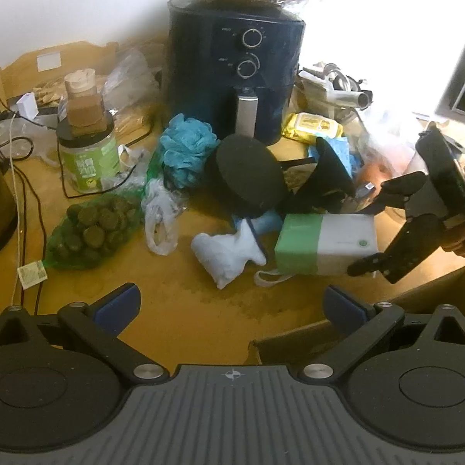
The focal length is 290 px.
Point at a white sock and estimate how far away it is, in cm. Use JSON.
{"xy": [227, 252], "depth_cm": 34.7}
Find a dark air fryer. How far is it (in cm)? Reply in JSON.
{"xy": [235, 67], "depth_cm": 39.7}
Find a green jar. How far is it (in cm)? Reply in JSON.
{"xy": [87, 152], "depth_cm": 37.4}
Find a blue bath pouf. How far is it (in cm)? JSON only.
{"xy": [186, 148], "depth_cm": 40.4}
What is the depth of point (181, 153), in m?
0.40
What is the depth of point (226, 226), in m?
0.43
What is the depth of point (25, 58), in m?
0.53
